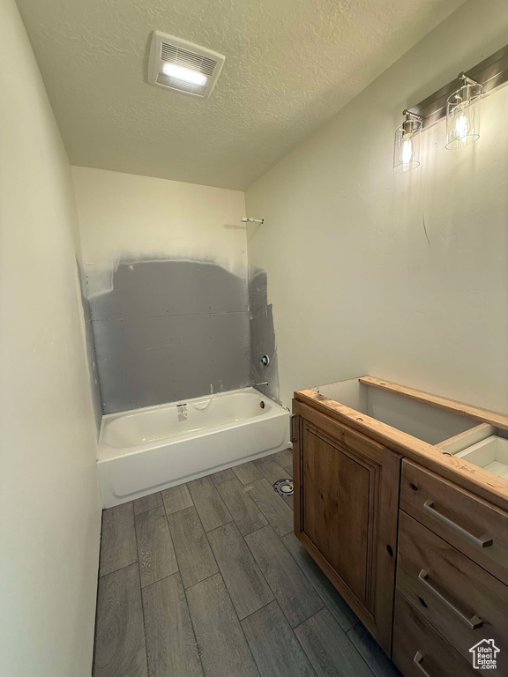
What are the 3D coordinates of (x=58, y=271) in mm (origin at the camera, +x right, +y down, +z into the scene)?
(-946, -327, 1235)

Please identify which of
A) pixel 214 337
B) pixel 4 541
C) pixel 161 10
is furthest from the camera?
pixel 214 337

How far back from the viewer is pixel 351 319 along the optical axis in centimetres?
167

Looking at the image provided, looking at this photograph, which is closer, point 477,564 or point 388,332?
point 477,564

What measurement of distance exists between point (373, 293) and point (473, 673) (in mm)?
1422

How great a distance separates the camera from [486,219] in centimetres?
101

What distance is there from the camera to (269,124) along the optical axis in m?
1.69

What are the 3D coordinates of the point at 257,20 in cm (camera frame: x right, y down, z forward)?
(2, -130, 104)

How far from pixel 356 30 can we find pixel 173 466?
2.66 m

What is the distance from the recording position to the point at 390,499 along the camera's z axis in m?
0.84

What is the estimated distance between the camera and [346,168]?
159 cm

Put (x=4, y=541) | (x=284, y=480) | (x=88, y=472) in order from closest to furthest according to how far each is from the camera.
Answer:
(x=4, y=541)
(x=88, y=472)
(x=284, y=480)

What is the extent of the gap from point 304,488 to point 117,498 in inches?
54.4

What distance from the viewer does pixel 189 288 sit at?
8.75ft

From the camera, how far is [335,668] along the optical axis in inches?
37.6

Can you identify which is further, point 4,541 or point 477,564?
point 477,564

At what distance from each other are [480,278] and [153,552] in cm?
211

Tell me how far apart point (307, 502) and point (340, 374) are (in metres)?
0.84

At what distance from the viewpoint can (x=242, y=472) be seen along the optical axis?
2.07 m

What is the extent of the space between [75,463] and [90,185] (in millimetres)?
2267

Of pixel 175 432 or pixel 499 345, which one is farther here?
pixel 175 432

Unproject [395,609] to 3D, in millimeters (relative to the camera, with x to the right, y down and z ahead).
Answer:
(477, 914, 860)

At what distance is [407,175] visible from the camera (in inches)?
50.1
